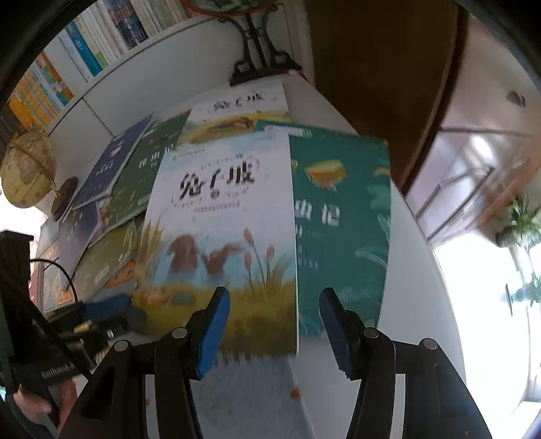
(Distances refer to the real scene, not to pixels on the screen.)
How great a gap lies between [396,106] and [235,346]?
288 millimetres

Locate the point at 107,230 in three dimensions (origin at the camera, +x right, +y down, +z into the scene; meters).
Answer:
(-0.236, -0.012, 0.229)

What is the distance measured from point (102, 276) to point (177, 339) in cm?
23.6

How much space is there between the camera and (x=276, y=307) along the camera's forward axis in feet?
0.475

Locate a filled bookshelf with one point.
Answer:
(101, 40)

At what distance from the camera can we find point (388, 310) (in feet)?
0.472

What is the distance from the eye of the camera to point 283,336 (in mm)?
136

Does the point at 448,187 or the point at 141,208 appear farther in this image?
the point at 448,187

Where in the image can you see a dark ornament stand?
[256, 54]

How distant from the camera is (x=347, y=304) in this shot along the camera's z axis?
146mm

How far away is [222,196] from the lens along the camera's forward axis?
0.627 feet

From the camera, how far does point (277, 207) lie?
0.176 m

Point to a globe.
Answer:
(26, 168)

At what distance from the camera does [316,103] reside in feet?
0.867

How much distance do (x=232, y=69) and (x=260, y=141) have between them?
0.292m

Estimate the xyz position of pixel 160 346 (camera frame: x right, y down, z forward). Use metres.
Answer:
(-0.042, 0.040, 0.062)

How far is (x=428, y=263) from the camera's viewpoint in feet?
0.495

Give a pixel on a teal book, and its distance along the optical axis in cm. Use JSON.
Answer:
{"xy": [342, 220], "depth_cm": 17.3}

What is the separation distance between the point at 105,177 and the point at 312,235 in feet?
1.192

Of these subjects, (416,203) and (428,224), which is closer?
(416,203)

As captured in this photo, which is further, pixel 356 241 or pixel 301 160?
pixel 301 160
